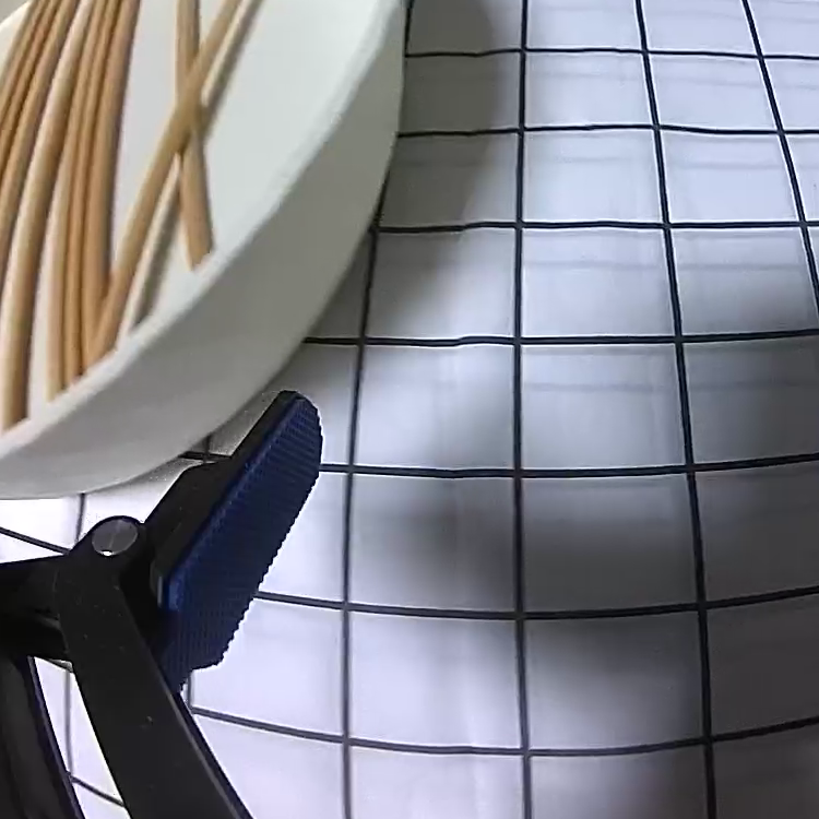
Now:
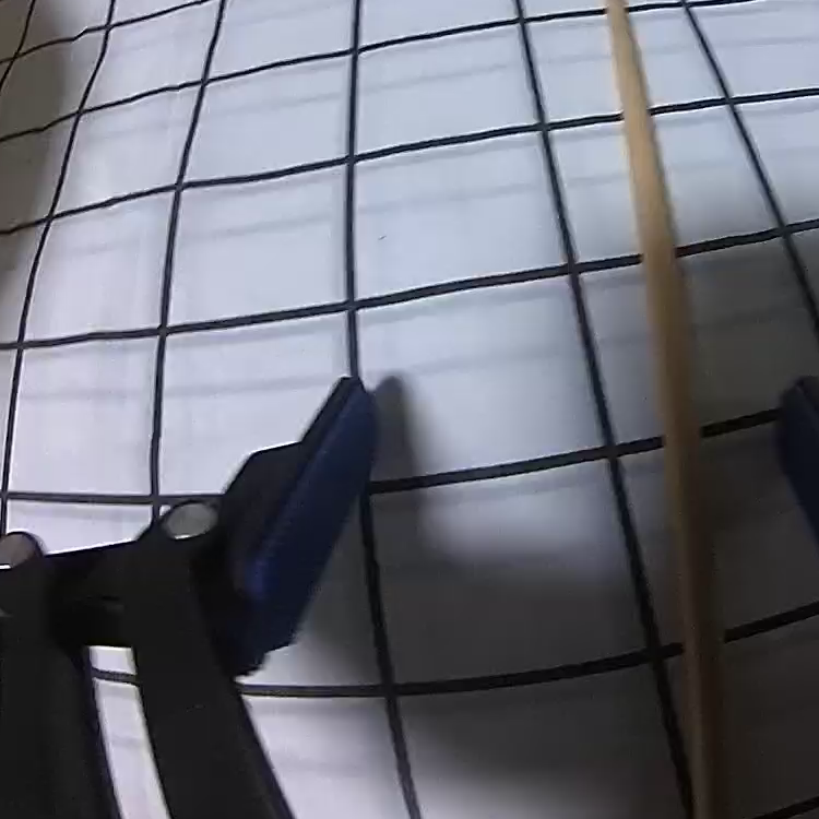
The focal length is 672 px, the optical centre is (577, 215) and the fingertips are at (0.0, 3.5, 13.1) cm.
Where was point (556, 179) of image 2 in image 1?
out of view
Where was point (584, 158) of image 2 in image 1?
out of view
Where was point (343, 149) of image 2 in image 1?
[770, 124]
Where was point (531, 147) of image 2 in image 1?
out of view
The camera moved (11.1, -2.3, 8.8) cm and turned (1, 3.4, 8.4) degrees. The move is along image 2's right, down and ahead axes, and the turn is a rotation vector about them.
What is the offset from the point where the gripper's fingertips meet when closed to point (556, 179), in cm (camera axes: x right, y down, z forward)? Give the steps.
In image 1: out of view, so can't triangulate
Estimated depth ≈ 15.2 cm
Right of the camera = (x - centre x) × depth / focal length = (556 - 577) × 15.2 / 672 = -0.5 cm
Down from the camera = (y - centre y) × depth / focal length = (179 - 215) × 15.2 / 672 = -0.8 cm
From the fingertips = (right, down, depth) - fingertips = (-0.5, -0.8, 15.2) - (0.0, 3.5, 13.1) = (-0.5, -4.3, 2.1) cm
Between the fingers? no
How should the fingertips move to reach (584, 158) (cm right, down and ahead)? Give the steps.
In image 1: out of view, so can't triangulate
Estimated depth ≈ 15.5 cm
Right of the camera = (x - centre x) × depth / focal length = (584 - 577) × 15.5 / 672 = 0.2 cm
Down from the camera = (y - centre y) × depth / focal length = (158 - 215) × 15.5 / 672 = -1.3 cm
From the fingertips = (right, down, depth) - fingertips = (0.2, -1.3, 15.5) - (0.0, 3.5, 13.1) = (0.2, -4.8, 2.4) cm
Between the fingers? no
